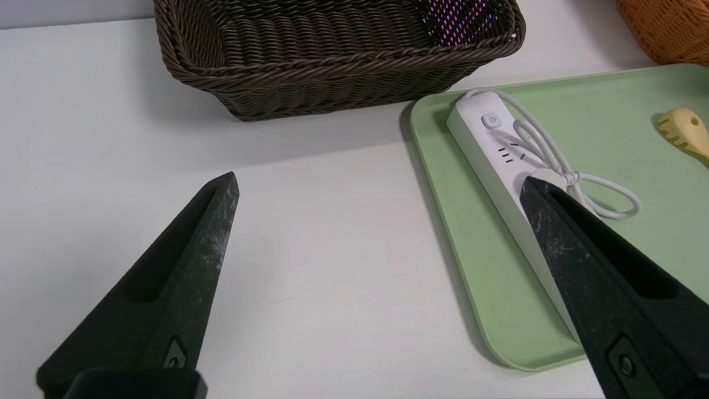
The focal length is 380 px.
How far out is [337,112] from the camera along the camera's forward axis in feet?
1.281

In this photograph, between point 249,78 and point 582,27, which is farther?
point 582,27

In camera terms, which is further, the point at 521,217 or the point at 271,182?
the point at 271,182

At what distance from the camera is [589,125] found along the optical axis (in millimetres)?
410

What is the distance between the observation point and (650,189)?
1.252 ft

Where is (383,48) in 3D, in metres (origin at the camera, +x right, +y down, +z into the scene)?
(0.032, -0.166, 0.420)

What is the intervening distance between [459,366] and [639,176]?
274 mm

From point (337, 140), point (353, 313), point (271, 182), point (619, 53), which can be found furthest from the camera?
point (619, 53)

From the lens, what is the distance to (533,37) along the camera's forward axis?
1.542 feet

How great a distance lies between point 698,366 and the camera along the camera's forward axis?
6.1 cm

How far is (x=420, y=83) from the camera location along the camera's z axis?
0.362m

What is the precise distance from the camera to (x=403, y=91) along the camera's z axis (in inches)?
14.79

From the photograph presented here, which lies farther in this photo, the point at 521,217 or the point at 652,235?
the point at 652,235

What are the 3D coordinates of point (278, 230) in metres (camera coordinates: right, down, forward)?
(-0.065, 0.027, 0.330)

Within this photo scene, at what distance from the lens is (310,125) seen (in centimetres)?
38.0

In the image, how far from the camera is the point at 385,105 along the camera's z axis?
1.313ft

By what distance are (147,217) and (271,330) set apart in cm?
14.5

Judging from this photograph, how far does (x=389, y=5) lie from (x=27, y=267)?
443 millimetres

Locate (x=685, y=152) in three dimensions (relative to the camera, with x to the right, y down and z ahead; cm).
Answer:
(34.9, -5.0, 40.4)

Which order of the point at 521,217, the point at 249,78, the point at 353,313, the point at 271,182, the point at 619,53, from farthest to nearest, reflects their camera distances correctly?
the point at 619,53 > the point at 271,182 > the point at 521,217 > the point at 353,313 > the point at 249,78

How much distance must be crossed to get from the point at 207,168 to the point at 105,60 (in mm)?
177

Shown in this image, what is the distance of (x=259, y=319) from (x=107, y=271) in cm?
13.0

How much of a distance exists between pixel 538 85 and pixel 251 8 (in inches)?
12.83
